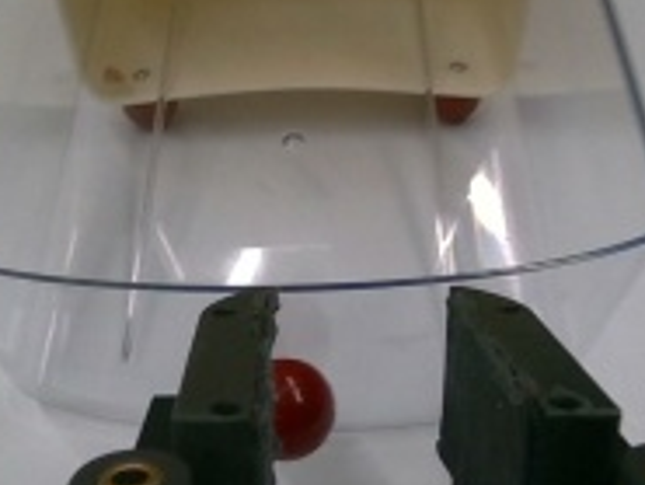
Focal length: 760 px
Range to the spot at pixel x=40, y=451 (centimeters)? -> 15 cm.
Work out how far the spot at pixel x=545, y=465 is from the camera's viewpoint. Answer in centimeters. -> 7 cm.
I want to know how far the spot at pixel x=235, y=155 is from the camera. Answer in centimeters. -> 23 cm.
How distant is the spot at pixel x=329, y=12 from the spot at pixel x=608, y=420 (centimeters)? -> 20 cm.
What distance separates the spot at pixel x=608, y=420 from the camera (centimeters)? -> 7 cm.
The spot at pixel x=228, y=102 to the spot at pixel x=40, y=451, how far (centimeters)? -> 13 cm.
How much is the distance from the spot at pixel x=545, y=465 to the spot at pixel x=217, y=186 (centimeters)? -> 16 cm.
